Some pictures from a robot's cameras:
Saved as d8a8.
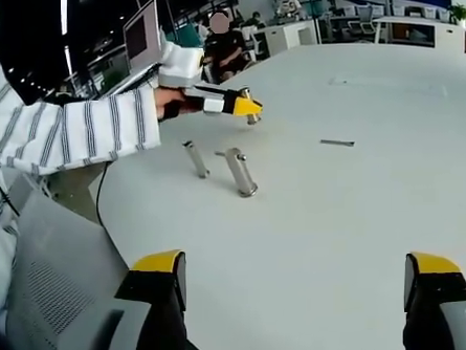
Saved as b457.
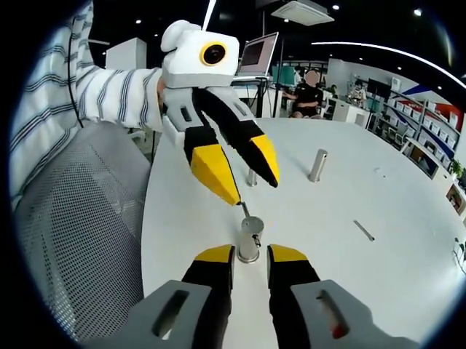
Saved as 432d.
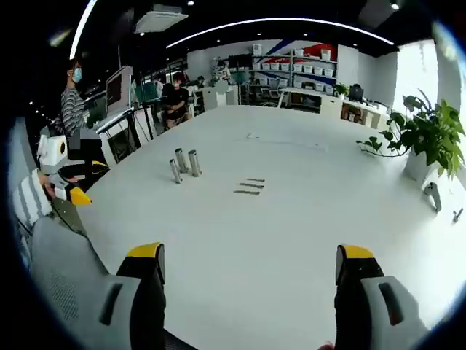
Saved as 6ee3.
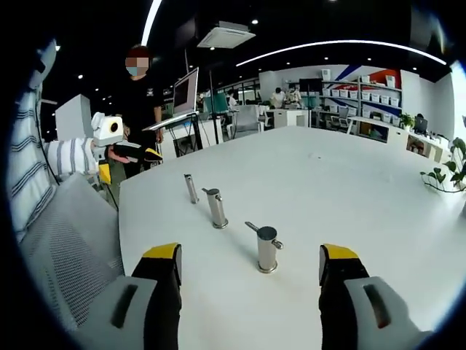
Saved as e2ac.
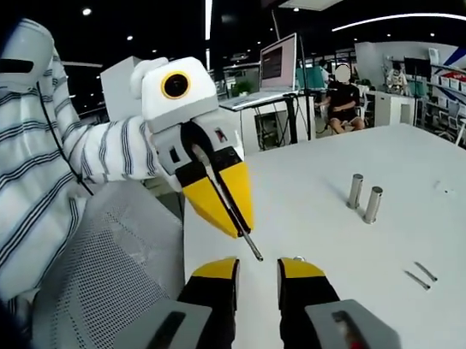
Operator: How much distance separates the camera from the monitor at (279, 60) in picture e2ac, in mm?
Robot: 648
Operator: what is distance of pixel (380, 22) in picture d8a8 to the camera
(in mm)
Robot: 1855
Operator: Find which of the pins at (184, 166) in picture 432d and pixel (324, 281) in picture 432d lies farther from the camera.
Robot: pins at (184, 166) in picture 432d
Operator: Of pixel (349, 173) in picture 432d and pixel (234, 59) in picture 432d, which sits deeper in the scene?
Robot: pixel (234, 59) in picture 432d
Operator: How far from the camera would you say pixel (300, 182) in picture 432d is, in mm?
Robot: 336
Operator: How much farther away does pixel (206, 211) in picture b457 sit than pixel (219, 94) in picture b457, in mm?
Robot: 71
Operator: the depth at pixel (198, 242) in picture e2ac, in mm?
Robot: 297
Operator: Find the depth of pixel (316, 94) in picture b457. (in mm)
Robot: 1962
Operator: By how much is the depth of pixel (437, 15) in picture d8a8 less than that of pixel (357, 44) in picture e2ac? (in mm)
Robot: 1505
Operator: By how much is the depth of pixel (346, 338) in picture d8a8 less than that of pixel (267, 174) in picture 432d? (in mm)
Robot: 251
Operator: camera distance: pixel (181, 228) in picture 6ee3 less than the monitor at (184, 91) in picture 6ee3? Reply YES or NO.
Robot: YES
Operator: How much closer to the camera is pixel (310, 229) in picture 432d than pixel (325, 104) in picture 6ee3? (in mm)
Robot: 4124
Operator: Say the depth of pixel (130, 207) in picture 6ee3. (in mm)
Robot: 317
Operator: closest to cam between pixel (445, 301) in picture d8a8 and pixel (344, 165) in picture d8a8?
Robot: pixel (445, 301) in picture d8a8
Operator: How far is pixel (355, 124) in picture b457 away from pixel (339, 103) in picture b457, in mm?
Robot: 2644
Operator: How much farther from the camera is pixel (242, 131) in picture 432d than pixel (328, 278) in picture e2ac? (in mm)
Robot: 452
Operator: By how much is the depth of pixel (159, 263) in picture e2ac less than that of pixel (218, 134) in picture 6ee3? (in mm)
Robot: 2036
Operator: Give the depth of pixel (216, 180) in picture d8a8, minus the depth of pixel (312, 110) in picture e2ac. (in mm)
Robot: -1650
